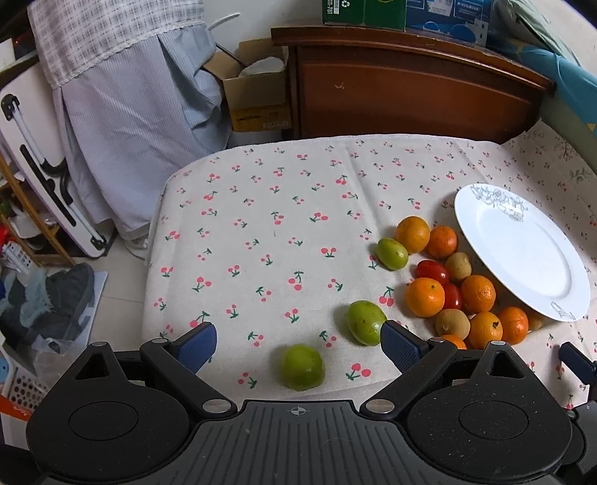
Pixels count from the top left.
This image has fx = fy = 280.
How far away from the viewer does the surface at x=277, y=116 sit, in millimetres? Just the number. 541
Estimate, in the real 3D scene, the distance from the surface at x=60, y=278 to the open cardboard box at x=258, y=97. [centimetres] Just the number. 67.0
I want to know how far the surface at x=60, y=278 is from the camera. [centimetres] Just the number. 53.7
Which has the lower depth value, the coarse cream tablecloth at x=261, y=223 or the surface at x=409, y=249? surface at x=409, y=249
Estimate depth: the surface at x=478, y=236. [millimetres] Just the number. 243
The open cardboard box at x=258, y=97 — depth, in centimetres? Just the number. 49.7
